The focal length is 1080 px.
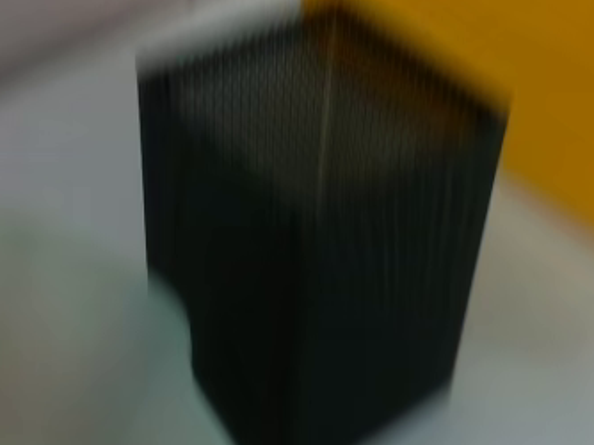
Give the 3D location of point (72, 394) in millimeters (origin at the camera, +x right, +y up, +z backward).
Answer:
(-65, -49, -314)

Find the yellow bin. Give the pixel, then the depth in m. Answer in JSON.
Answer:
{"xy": [585, 20], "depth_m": 0.359}

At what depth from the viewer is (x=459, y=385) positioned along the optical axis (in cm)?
35.5

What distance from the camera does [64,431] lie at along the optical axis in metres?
0.317

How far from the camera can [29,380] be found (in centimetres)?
32.0

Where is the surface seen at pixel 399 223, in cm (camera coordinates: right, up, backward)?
(2.6, 0.0, -27.3)

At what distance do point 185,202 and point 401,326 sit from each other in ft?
0.231

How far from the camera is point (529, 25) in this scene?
37.9cm

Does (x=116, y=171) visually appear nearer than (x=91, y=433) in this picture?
No

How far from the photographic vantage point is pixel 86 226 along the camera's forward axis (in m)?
0.401

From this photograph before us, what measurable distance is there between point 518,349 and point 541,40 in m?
0.108

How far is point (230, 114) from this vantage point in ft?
1.020

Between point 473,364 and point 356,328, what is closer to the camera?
point 356,328

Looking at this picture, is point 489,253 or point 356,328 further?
point 489,253

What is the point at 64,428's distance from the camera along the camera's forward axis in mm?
317

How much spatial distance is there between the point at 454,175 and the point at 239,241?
0.188 ft

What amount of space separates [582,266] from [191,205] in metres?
0.176

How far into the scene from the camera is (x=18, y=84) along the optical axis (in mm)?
464
